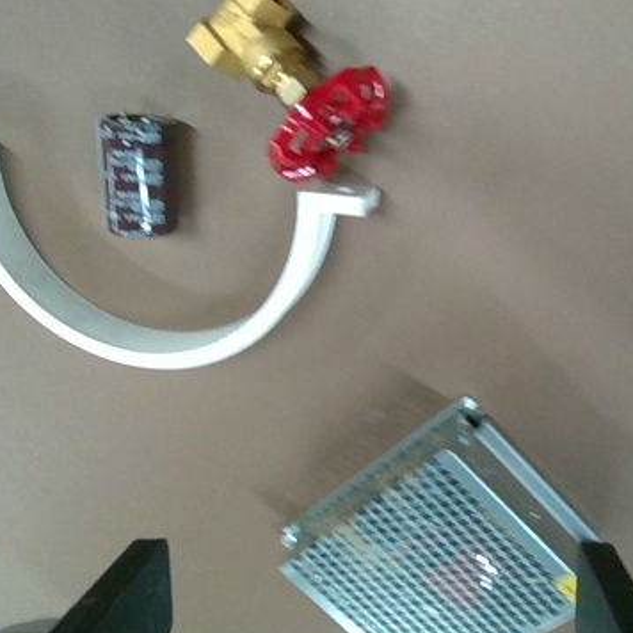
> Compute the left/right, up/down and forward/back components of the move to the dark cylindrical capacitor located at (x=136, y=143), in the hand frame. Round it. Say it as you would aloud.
Left by ten centimetres, up by twelve centimetres and forward by eleven centimetres
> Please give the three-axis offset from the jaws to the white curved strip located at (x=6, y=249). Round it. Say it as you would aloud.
Left by seventeen centimetres, up by eight centimetres and forward by fifteen centimetres
